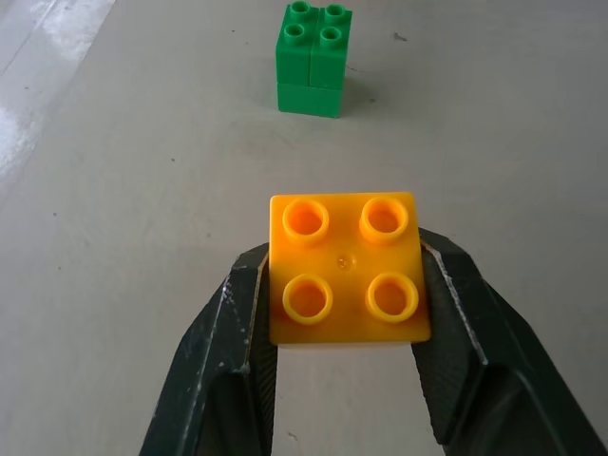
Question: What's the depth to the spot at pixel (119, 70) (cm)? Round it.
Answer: Roughly 18cm from the viewpoint.

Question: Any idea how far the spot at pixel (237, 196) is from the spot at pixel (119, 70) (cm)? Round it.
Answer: Best guess: 10cm.

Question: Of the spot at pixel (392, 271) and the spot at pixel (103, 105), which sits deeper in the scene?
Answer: I think the spot at pixel (103, 105).

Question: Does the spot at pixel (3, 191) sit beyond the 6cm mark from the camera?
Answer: yep

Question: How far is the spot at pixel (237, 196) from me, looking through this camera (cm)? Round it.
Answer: The camera is 15cm from the spot at pixel (237, 196).

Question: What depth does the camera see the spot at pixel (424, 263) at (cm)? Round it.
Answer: It's roughly 8cm from the lens.

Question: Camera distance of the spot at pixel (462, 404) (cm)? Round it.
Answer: 6cm.

